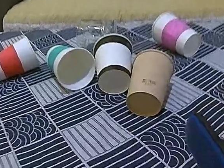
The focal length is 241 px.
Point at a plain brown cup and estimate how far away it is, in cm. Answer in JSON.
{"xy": [149, 83], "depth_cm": 31.7}
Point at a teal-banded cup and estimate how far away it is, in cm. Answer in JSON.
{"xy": [71, 62], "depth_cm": 40.8}
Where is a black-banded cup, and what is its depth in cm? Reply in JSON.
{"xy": [113, 62], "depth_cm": 38.0}
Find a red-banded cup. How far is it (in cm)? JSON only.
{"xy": [13, 59], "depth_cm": 46.9}
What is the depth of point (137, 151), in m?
0.27
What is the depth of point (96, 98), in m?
0.39
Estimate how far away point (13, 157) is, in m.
0.29
